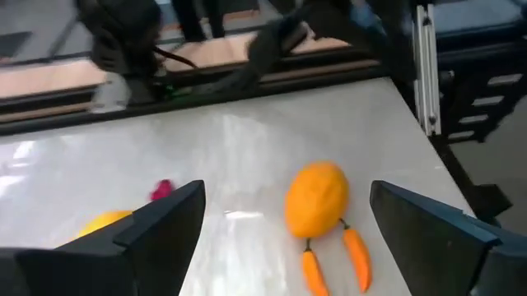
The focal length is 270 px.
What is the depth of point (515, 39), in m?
0.377
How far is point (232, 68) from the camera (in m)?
0.418
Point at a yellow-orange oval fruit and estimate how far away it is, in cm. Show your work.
Location: (319, 190)
Edges: (317, 162), (317, 236)
Size in pixels = 236 − 162 = 74 px
Real size ≈ 6.8 cm
Distance from the camera = focal length × real size ÷ size in pixels = 270 × 6.8 ÷ 74 = 24.8 cm
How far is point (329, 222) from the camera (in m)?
0.239
